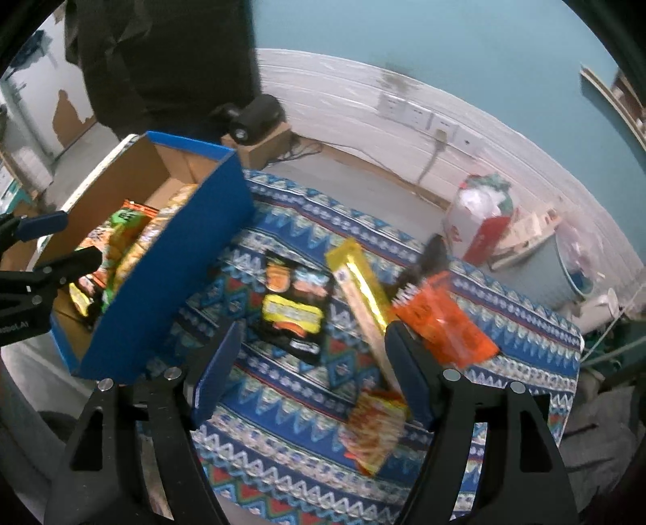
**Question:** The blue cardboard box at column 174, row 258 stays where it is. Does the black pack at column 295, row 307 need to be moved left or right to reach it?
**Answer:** Left

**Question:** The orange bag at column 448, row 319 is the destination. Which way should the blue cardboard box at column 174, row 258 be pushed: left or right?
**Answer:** Right

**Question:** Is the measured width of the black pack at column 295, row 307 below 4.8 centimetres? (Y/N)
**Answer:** N

